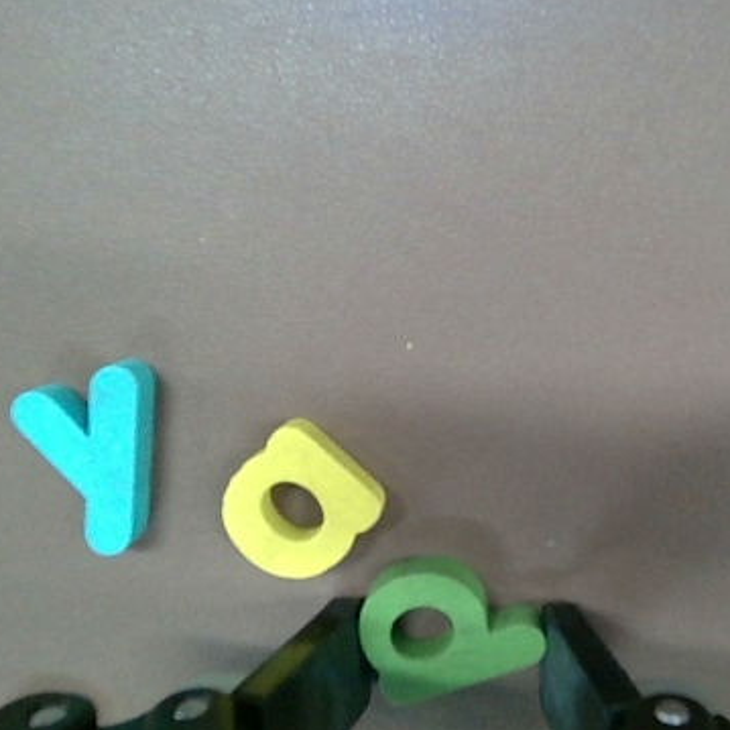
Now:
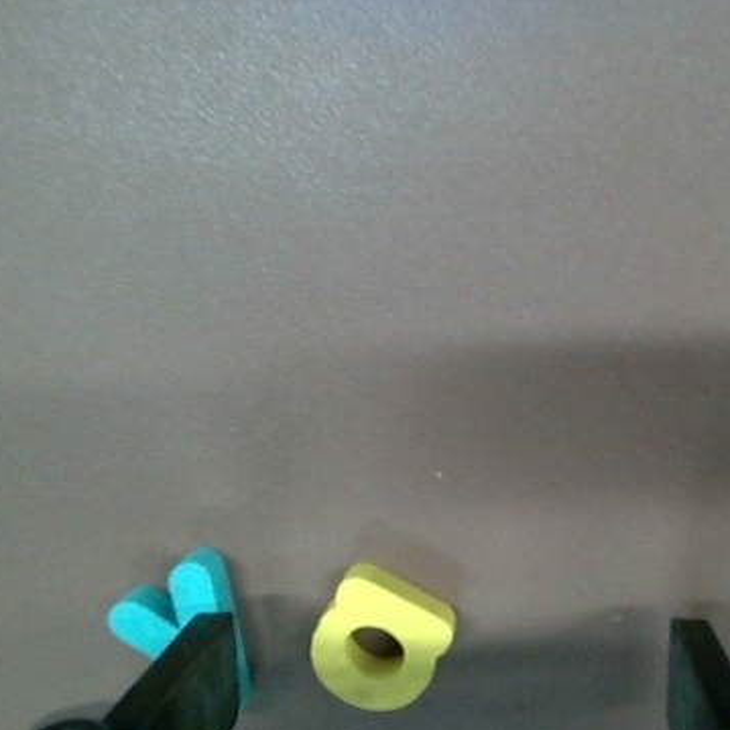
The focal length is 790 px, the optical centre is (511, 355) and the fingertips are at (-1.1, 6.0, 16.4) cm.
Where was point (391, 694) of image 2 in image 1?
[298, 560]
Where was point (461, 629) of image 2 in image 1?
[388, 514]
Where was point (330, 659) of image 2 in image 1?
[242, 508]
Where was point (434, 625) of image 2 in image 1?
[362, 498]
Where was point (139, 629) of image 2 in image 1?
[45, 427]
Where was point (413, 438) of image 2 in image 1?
[390, 305]
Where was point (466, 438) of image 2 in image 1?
[448, 315]
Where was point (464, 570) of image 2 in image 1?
[405, 455]
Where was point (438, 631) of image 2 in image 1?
[365, 506]
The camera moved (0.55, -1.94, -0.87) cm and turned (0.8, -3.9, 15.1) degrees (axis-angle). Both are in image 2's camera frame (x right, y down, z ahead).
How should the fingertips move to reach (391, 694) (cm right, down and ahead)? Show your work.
In image 1: (298, 560)
Lens distortion: small
With the camera's turn undone = (298, 560) rotated by (-0.8, 3.9, -15.1) degrees = (415, 610)
Disparity in y = 610 − 694 = -84 px
Pixels from centre = 610 − 355 = 255 px
Depth = (focal length × move down − pixels from centre × move ahead) ÷ disparity = (790 × (-1.94) − 255 × (-0.87)) ÷ (-84) = (-1532.6 − (-221.85)) ÷ (-84) = -1310.75 ÷ (-84) = 15.6 cm
Right of the camera = (x − centre x) × depth ÷ focal length = (391 − 511) × 15.6 ÷ 790 = -2.4 cm
Down from the camera = (y − centre y) × depth ÷ focal length = (694 − 355) × 15.6 ÷ 790 = 6.7 cm
From the fingertips = (right, down, depth) − fingertips = (-2.4, 6.7, 15.6) − (-1.1, 6.0, 16.4) = (-1.3, 0.7, -0.8) cm
Between the fingers? yes
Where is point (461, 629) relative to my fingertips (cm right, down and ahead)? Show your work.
In image 1: (388, 514)
Lens distortion: small
With the camera's turn undone = (388, 514) rotated by (-0.8, 3.9, -15.1) degrees = (488, 544)
Disparity in y = 544 − 629 = -85 px
Pixels from centre = 544 − 355 = 189 px
Depth = (focal length × move down − pixels from centre × move ahead) ÷ disparity = (790 × (-1.94) − 189 × (-0.87)) ÷ (-85) = (-1532.6 − (-164.43)) ÷ (-85) = -1368.17 ÷ (-85) = 16.1 cm
Right of the camera = (x − centre x) × depth ÷ focal length = (461 − 511) × 16.1 ÷ 790 = -1.0 cm
Down from the camera = (y − centre y) × depth ÷ focal length = (629 − 355) × 16.1 ÷ 790 = 5.6 cm
From the fingertips = (right, down, depth) − fingertips = (-1.0, 5.6, 16.1) − (-1.1, 6.0, 16.4) = (0.1, -0.4, -0.3) cm
Between the fingers? yes
